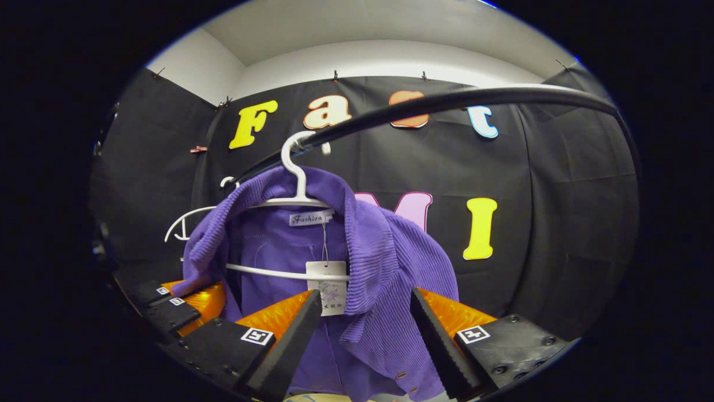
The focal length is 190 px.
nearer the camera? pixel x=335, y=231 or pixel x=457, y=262 pixel x=335, y=231
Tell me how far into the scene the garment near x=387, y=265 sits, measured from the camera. approximately 16.9 cm
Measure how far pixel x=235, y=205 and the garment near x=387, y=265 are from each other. approximately 16.7 cm
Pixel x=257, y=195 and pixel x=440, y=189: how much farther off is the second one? approximately 50.8 cm
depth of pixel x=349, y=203 approximately 17.1 cm
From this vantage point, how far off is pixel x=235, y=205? approximately 16.2 cm
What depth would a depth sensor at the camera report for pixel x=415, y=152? approximately 71.0 cm
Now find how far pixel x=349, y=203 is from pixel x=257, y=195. approximately 9.8 cm
